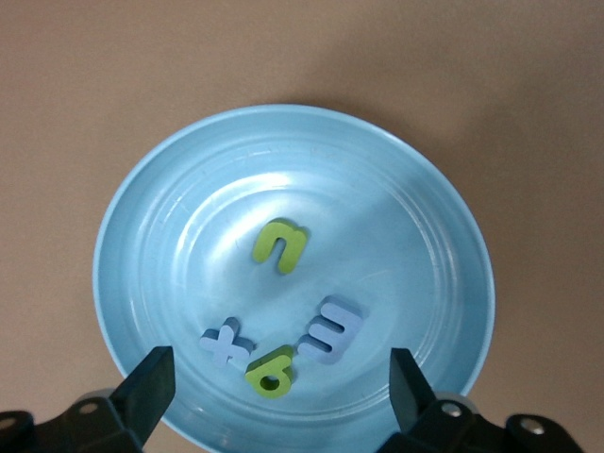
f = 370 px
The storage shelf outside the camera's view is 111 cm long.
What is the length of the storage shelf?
111 cm
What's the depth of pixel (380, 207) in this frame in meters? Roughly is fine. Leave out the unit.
0.18
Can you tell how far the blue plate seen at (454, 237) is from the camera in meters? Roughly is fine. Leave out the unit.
0.17
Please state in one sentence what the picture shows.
Two dark gripper fingers are positioned near a blue plate holding four small green and bluish-purple letter-like shapes on a brown surface.
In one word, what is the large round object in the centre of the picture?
Plate
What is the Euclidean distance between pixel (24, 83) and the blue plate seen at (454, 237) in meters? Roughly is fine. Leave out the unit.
0.23
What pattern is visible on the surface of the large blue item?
Concentric circular rings
